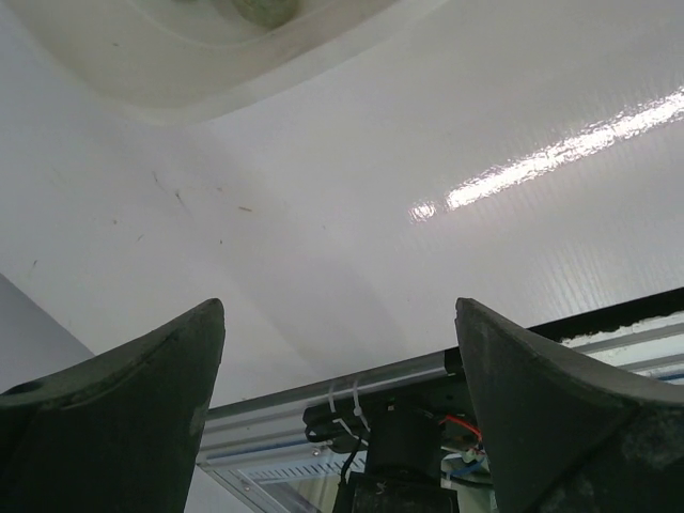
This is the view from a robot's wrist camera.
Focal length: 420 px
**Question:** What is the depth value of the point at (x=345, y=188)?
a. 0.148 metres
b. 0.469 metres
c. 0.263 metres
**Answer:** c

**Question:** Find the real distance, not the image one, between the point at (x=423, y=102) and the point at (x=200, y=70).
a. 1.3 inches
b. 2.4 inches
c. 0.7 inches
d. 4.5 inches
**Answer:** d

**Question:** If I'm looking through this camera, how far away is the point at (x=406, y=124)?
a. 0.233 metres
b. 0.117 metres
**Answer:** a

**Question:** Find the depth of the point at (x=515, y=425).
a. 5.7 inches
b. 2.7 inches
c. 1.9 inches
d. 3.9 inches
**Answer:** d

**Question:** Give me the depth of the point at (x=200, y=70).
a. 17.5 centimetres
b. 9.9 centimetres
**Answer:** a

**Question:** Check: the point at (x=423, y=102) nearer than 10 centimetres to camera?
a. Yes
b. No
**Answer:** b

